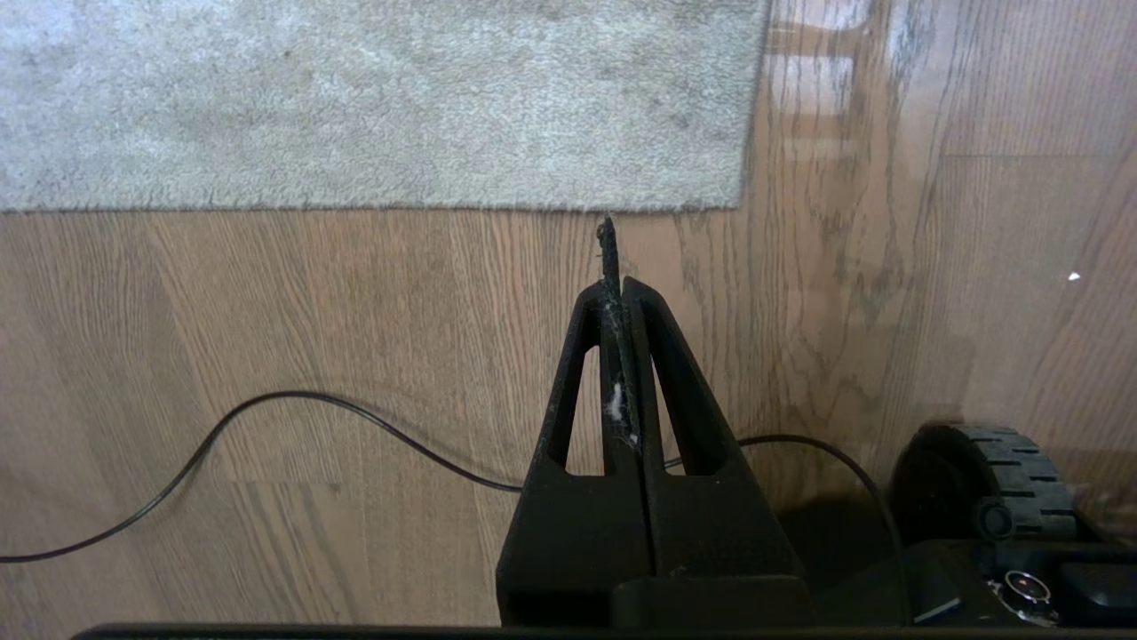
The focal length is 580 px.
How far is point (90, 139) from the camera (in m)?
0.44
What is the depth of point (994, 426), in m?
0.48
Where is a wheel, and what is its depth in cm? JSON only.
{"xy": [973, 469], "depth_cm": 44.9}
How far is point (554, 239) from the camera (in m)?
0.47
